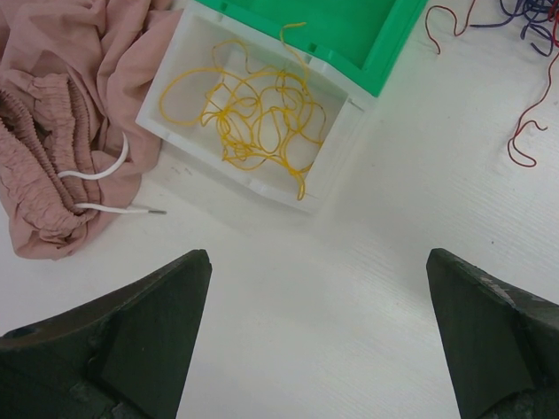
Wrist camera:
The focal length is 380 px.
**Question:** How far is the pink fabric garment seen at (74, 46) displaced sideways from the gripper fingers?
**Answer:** Left 24.7 centimetres.

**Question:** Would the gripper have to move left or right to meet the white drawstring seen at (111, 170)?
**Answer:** Left.

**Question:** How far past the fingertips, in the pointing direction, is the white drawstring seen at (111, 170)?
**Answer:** Approximately 19.5 centimetres.

